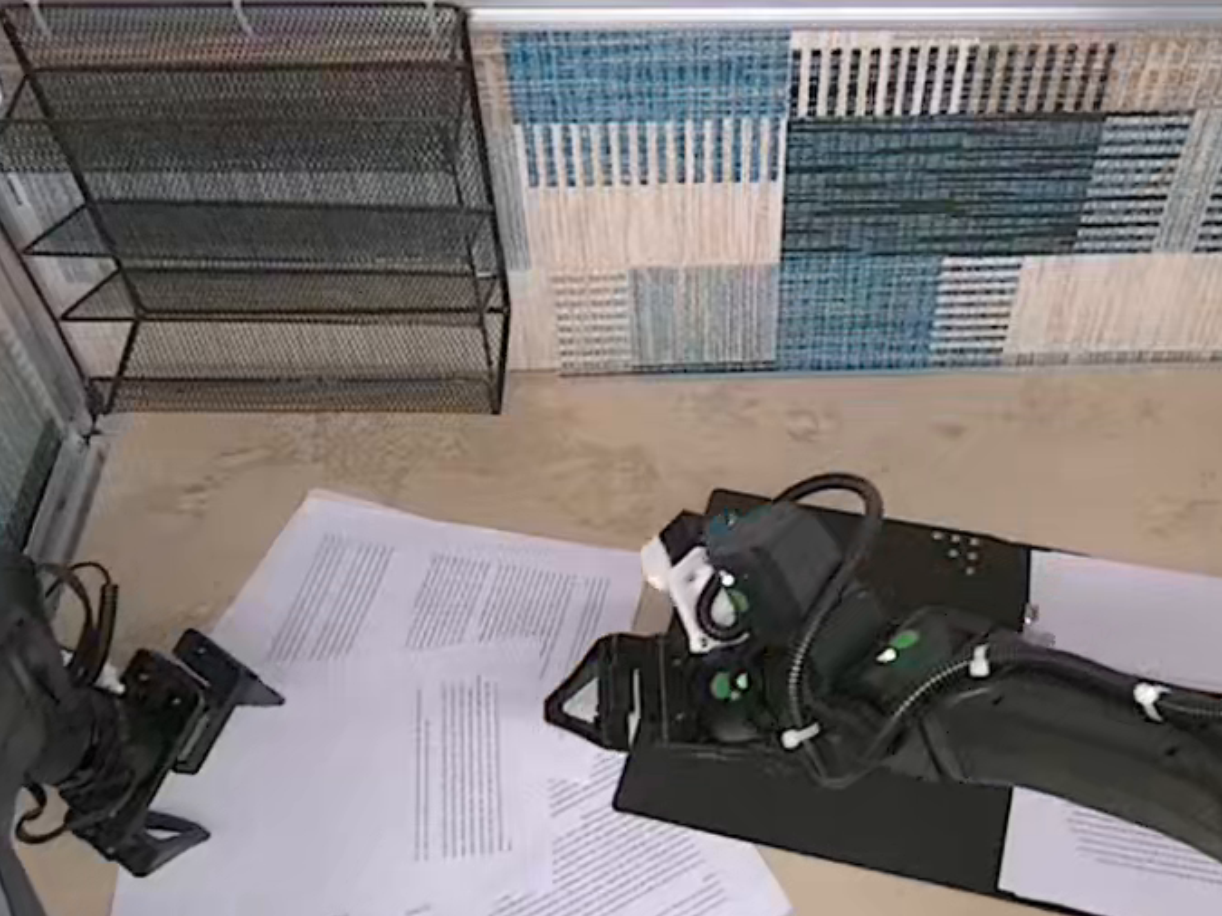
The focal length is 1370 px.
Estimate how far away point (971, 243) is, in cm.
117.5
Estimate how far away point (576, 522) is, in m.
1.134
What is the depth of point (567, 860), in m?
0.946
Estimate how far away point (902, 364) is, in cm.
127.3
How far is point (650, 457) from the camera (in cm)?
117.7
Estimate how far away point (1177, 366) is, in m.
1.266
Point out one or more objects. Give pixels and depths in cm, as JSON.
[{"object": "black wire mesh file rack", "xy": [223, 203], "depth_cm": 112.3}]
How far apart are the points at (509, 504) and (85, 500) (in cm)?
36.3
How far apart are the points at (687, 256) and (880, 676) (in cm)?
58.6
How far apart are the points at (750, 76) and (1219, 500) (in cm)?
51.8
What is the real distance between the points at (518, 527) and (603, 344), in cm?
21.2
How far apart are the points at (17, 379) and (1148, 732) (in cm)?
100.2
